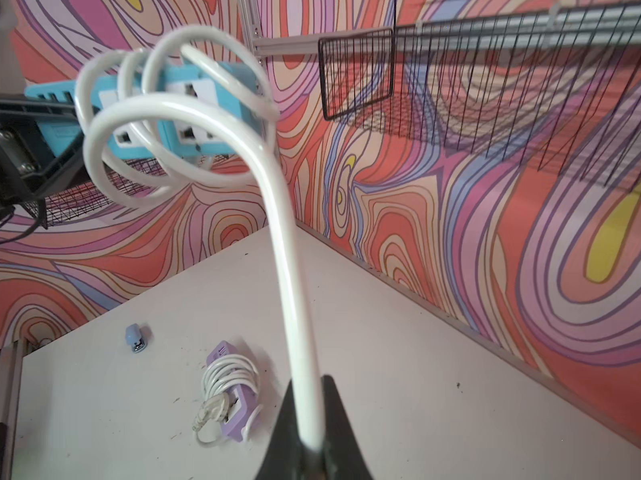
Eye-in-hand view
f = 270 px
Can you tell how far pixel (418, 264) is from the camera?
611 mm
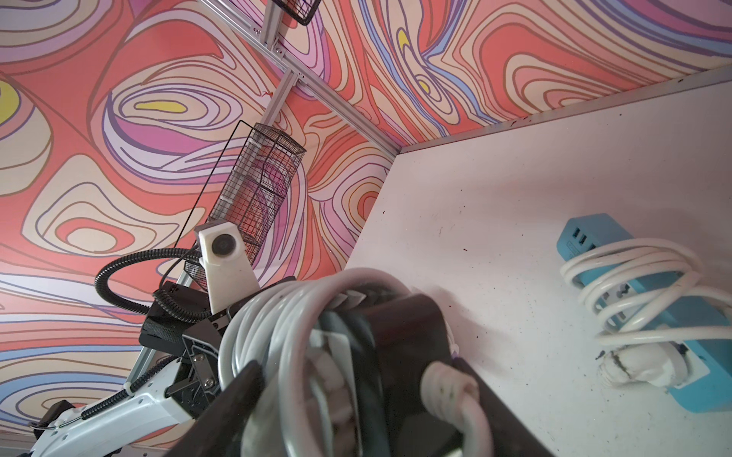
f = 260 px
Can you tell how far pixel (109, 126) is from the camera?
560 mm
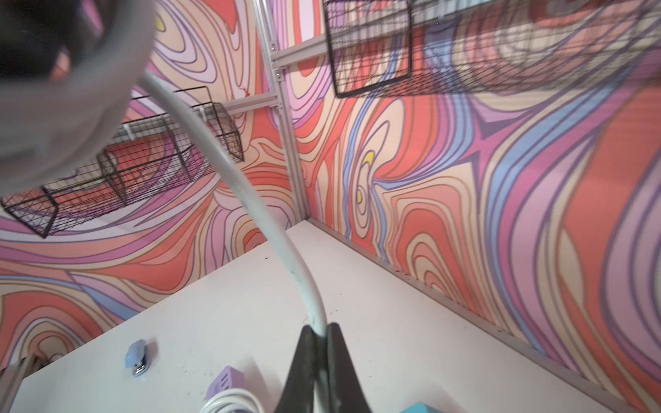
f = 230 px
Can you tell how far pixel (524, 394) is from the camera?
313 mm
